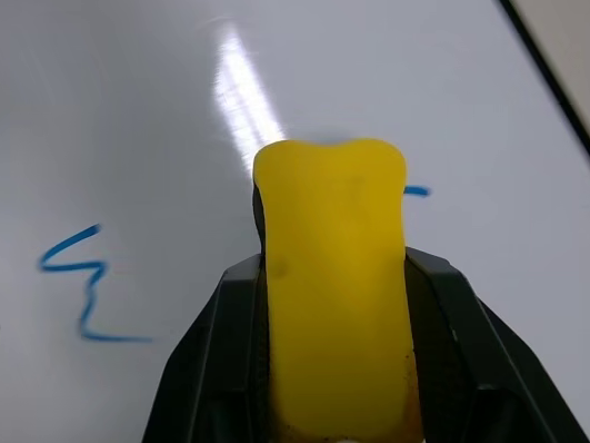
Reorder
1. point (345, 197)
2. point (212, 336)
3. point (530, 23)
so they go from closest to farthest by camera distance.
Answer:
point (212, 336)
point (345, 197)
point (530, 23)

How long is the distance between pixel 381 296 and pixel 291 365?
22mm

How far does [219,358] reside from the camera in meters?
0.06

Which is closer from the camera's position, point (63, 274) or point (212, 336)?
point (212, 336)

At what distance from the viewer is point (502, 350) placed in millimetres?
65

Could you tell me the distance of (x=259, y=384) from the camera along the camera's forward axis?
6.7 centimetres

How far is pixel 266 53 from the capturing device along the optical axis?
12.6 cm

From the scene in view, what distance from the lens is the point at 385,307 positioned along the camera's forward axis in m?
0.08

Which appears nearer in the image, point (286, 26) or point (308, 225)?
point (308, 225)

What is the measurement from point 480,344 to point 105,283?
8.9 centimetres

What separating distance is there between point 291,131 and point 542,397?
86 mm

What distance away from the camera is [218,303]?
0.243ft

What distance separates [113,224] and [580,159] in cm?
13.2

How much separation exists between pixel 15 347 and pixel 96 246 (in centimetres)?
3.2

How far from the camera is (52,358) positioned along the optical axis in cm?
10.6

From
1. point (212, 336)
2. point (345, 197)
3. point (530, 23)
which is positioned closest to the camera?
point (212, 336)

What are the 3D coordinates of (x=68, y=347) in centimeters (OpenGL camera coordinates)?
(-5.6, -3.1, -10.7)

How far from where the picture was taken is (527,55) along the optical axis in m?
0.13

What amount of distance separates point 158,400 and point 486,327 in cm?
5.0

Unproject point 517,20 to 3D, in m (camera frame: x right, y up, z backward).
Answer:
(0.067, 0.061, -0.133)

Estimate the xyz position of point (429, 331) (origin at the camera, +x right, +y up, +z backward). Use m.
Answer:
(0.023, -0.019, -0.075)

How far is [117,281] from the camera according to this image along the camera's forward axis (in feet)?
0.36

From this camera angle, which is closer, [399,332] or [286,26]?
[399,332]
